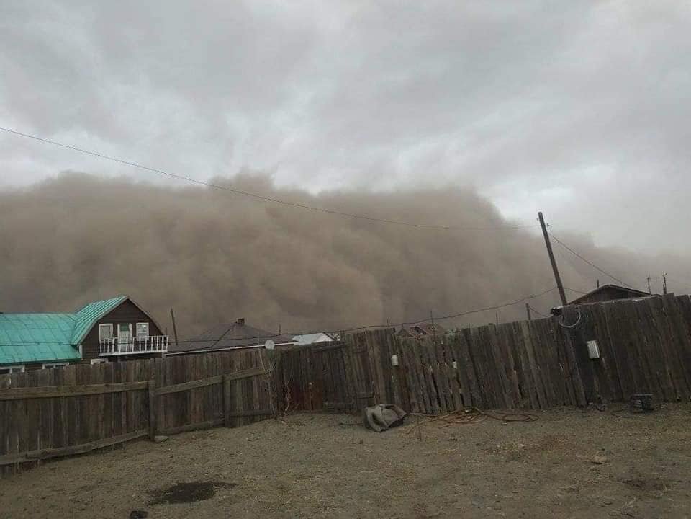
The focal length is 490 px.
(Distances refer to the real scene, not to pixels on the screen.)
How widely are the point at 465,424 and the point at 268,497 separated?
397 cm

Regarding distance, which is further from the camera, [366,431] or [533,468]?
[366,431]

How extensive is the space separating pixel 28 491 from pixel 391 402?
6.14 meters

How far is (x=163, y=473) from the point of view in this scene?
6738 millimetres

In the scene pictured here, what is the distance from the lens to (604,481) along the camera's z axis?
15.4ft

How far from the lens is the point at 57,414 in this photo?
8.05 m

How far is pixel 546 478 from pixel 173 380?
760 centimetres

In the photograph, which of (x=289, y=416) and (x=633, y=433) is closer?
(x=633, y=433)

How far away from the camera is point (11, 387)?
779cm

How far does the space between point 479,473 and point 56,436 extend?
6686 mm

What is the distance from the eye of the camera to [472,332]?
8.98 meters

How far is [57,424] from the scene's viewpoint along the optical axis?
802 centimetres

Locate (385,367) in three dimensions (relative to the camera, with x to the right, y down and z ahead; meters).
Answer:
(0.82, 2.22, 10.09)

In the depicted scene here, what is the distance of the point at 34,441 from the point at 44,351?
26046 millimetres

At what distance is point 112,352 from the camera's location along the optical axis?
3519 centimetres

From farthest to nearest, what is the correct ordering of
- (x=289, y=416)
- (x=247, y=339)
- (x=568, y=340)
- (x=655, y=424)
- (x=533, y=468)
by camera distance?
(x=247, y=339), (x=289, y=416), (x=568, y=340), (x=655, y=424), (x=533, y=468)

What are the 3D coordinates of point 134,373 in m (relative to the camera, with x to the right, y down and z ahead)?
(-4.10, 2.22, 9.51)

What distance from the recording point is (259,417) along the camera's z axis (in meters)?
11.1

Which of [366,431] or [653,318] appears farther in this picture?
[366,431]

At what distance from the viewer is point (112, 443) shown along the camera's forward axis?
859 centimetres

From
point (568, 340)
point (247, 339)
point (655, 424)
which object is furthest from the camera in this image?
point (247, 339)

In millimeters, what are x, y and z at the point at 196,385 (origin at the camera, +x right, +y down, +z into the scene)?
(-3139, 2640, 10289)

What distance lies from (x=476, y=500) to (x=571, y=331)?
4.39m
